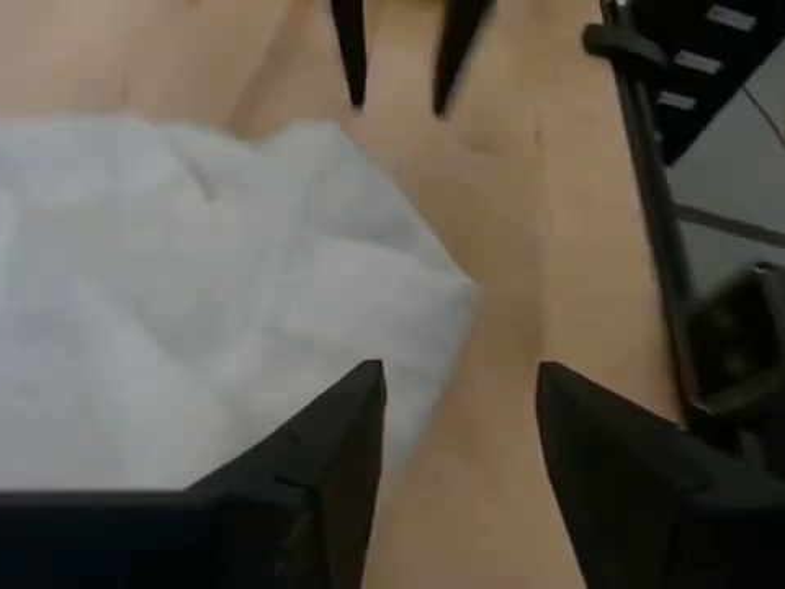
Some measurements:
[request] Is the cloth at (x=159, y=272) on the gripper's right or left side?
[reply] Left
[request] By how much should the gripper move forward to bring its tips level with the cloth, in cm?
[reply] 7.1 cm
[request] How far is the cloth from the tool's pointing line, up or down, in the wrist camera image, in cm?
[reply] Up by 0.4 cm
